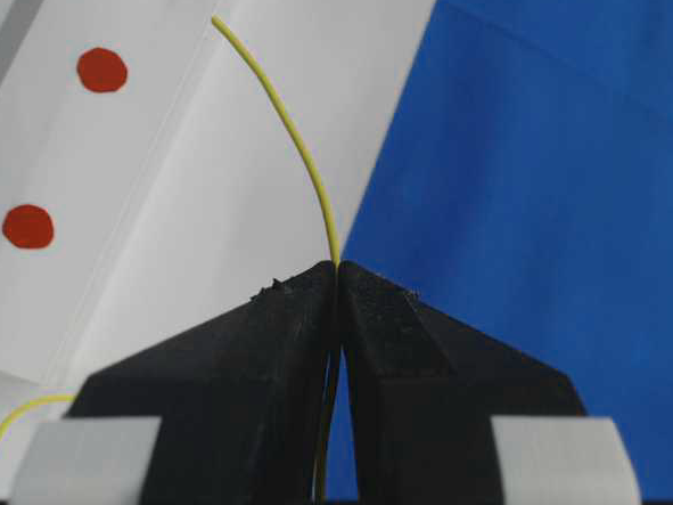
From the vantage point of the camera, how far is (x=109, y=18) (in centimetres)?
25.5

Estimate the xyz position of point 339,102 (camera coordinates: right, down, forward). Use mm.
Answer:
(1, -64, 306)

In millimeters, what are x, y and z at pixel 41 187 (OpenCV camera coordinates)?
(-102, -22, 248)

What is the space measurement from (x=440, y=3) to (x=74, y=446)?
0.299 meters

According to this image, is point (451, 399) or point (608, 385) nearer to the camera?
point (451, 399)

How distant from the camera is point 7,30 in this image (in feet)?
0.851

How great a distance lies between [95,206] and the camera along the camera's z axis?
0.831ft

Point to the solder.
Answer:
(304, 154)

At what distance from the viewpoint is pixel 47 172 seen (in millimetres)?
248

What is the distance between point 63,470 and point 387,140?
26.4 centimetres

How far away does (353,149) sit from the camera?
307 mm

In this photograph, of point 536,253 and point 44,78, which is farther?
point 536,253

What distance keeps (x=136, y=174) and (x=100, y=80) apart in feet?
0.115

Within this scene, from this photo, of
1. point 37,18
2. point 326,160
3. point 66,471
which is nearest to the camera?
point 66,471

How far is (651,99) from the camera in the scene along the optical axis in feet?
1.182

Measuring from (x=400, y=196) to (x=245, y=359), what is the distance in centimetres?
23.7

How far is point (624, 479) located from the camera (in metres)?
0.064

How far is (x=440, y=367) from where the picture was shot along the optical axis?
0.083m
